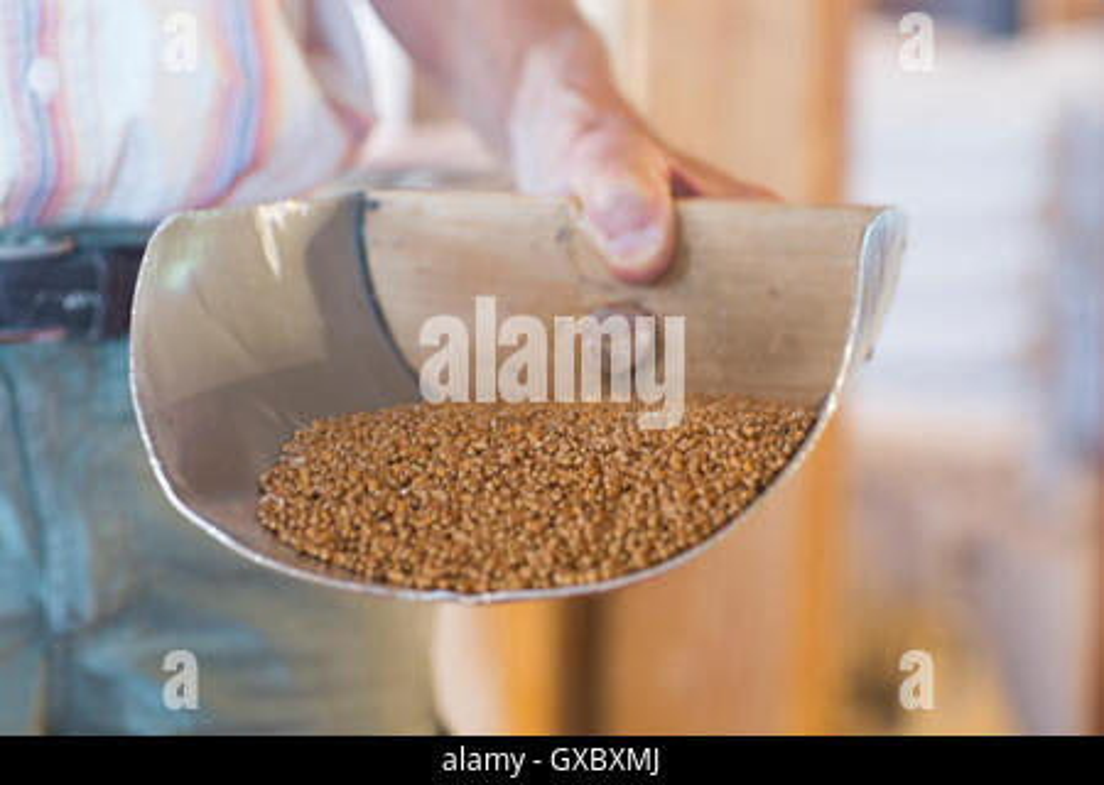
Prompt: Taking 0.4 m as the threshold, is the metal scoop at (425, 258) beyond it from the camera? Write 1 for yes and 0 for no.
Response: 1

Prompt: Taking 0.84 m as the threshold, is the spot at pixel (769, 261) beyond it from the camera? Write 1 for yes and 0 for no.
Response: 0

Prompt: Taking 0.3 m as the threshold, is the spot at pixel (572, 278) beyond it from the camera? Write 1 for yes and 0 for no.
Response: 1

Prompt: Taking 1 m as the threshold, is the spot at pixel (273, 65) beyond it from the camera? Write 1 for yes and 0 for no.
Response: 0

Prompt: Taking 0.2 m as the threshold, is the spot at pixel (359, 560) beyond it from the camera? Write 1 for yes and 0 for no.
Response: 1

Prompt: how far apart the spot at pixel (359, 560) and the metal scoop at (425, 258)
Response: Approx. 0.104 m.

